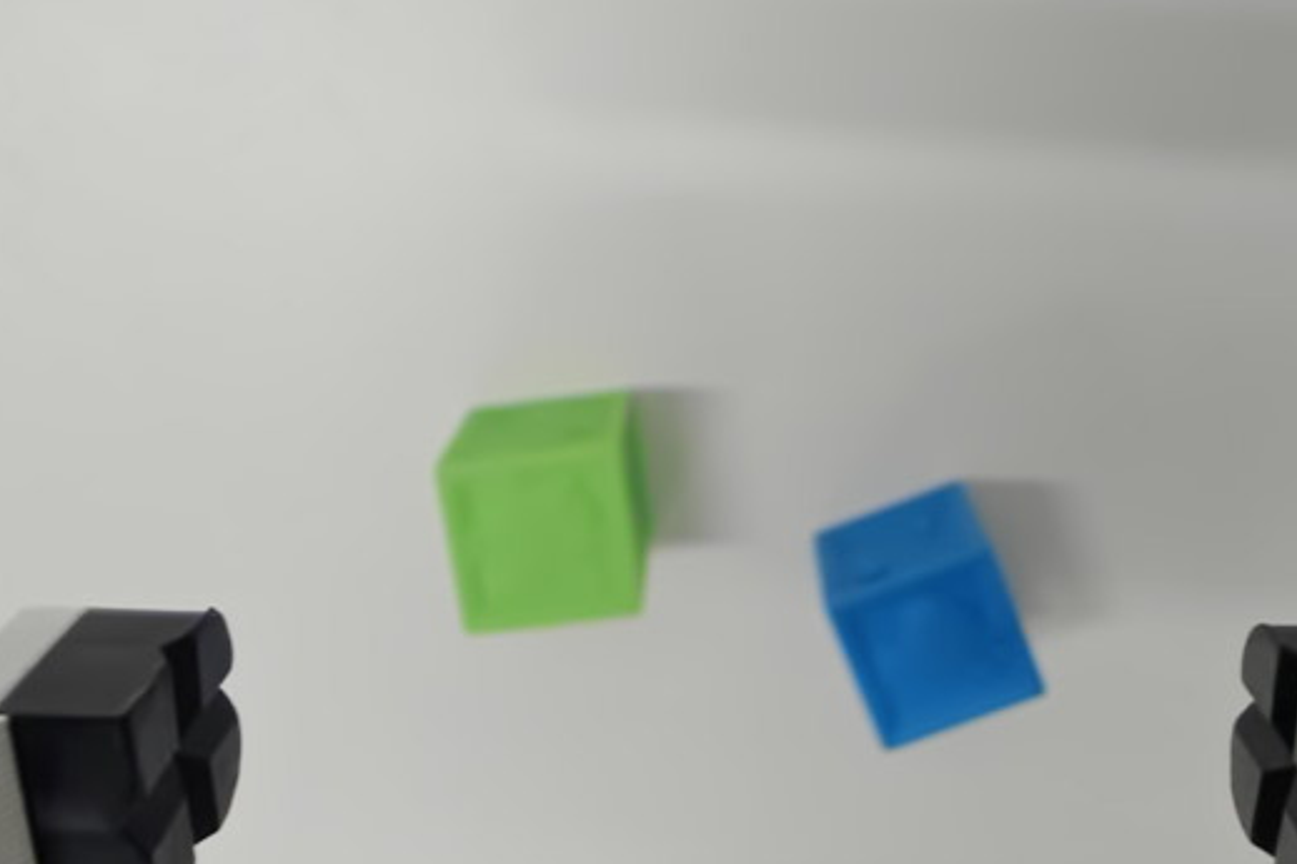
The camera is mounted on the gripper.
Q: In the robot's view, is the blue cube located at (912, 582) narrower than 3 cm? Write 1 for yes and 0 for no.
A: 0
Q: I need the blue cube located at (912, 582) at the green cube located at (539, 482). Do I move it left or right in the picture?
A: left
